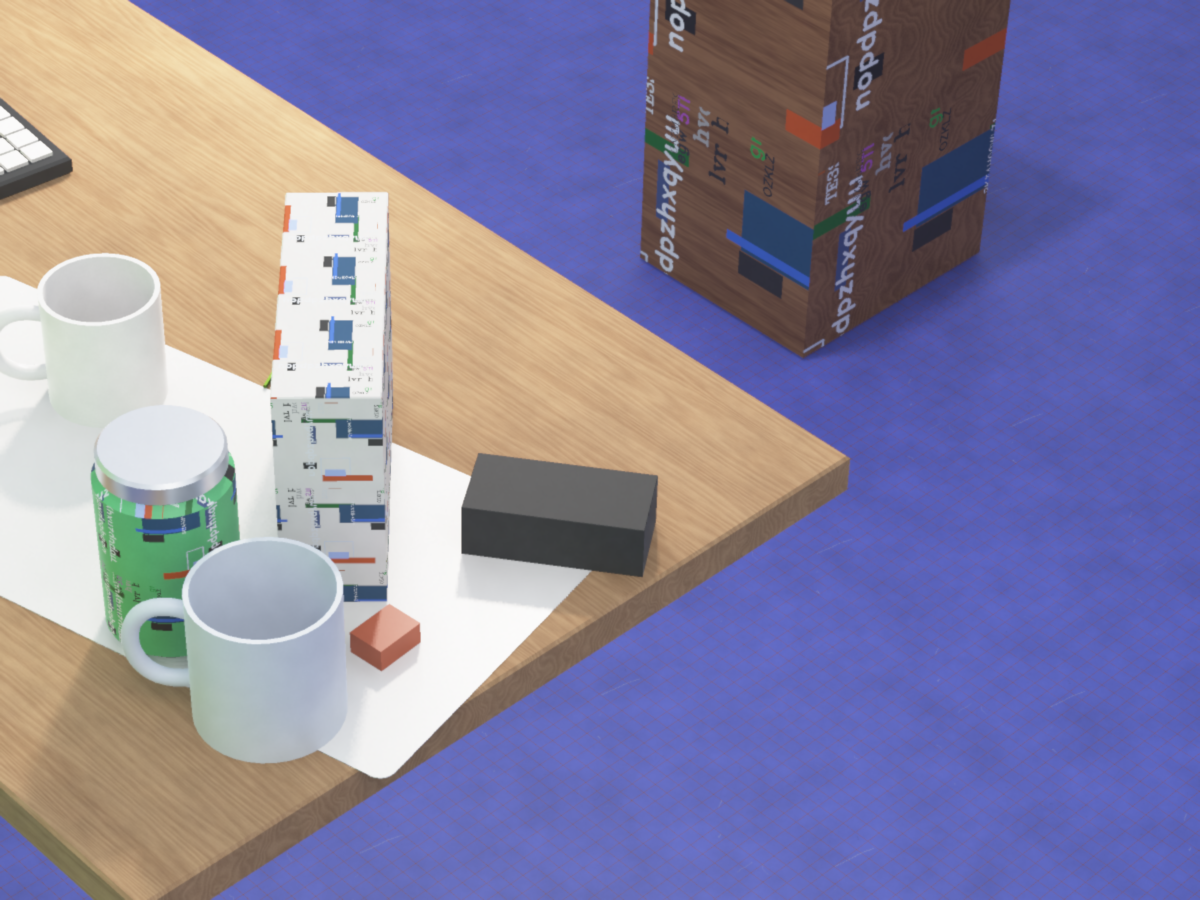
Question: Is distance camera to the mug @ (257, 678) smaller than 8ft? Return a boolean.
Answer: true

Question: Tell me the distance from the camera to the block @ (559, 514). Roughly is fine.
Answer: approximately 6ft

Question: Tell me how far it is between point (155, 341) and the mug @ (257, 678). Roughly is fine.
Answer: approximately 1ft

